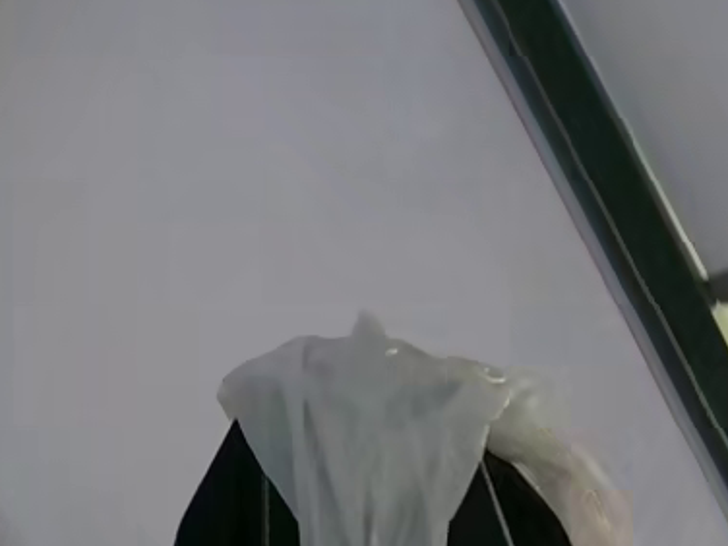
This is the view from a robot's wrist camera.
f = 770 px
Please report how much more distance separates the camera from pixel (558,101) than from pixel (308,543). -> approx. 53.3 cm
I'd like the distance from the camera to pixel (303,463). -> approx. 7.0 cm
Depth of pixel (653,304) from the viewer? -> approx. 60.7 cm
